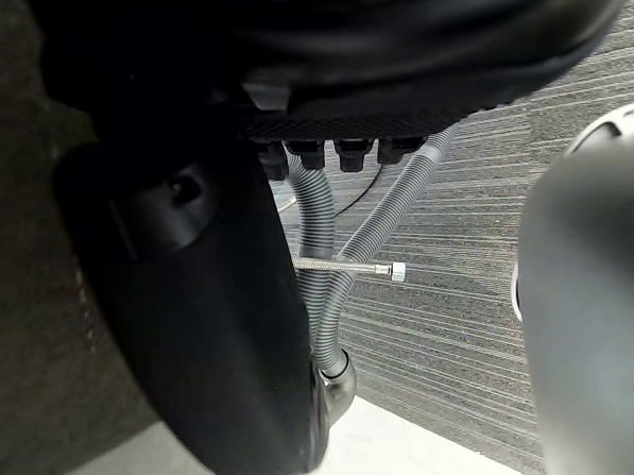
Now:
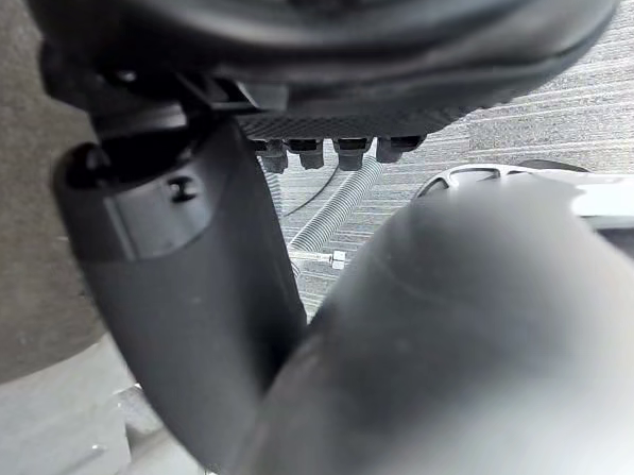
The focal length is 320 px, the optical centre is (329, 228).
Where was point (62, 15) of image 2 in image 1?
on the gripper
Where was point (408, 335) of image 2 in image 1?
moved
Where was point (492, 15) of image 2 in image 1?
on the gripper
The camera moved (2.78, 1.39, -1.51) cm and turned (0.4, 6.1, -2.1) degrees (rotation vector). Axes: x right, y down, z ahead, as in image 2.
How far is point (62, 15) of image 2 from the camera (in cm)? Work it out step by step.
In image 1: it moves with the camera, so can't triangulate
Depth: about 5.8 cm
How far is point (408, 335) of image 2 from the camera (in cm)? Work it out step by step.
In image 1: it moved, so can't triangulate
Depth: about 6.7 cm
